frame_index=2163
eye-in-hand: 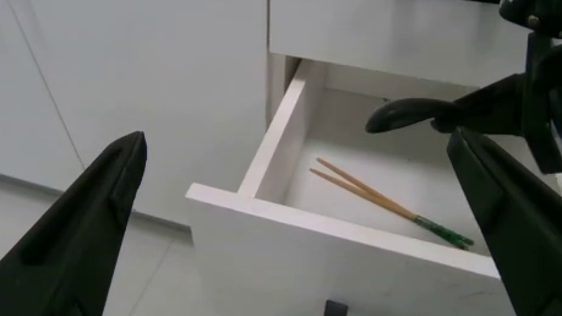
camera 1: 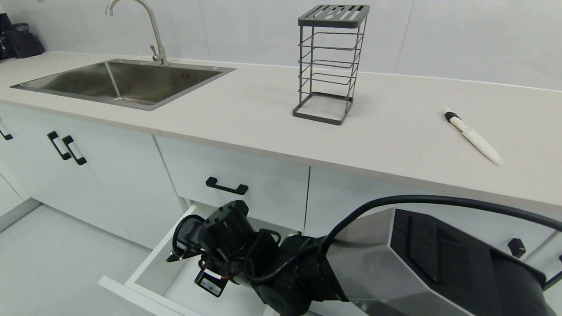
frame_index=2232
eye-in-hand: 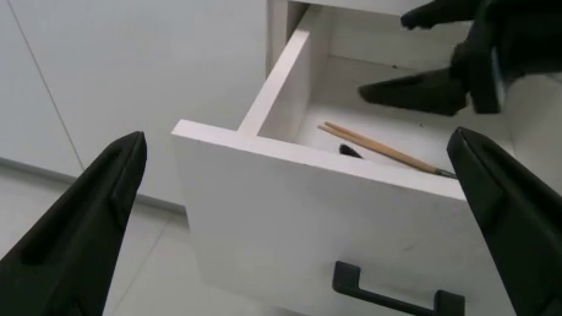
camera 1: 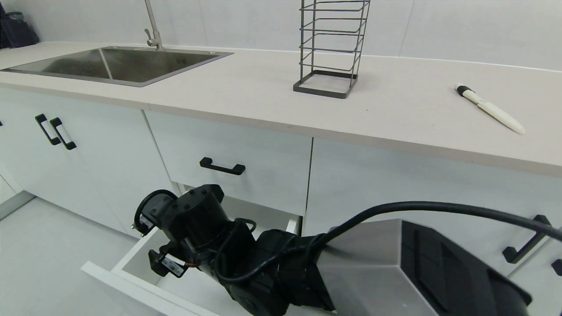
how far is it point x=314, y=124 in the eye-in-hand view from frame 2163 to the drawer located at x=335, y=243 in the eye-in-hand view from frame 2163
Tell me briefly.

Just about 35.3 cm.

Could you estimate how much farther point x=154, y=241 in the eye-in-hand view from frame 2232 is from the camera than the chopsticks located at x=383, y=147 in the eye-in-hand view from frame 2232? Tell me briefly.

Close to 26.8 cm.

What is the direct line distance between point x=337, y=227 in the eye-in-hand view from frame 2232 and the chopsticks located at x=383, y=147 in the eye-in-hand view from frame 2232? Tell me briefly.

Best guess: 25.1 cm.

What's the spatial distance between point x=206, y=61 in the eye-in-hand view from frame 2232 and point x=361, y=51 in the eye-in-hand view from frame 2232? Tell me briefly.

roughly 26.5 cm

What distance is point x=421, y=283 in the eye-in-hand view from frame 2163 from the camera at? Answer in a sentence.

The depth is 32.9 cm.

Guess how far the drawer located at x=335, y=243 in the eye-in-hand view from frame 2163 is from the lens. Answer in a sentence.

The depth is 32.8 cm.

